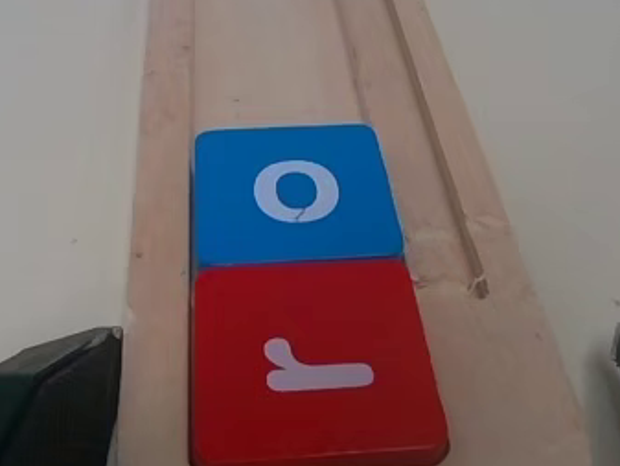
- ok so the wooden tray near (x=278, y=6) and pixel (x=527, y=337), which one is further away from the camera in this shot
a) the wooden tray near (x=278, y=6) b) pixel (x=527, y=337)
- a) the wooden tray near (x=278, y=6)
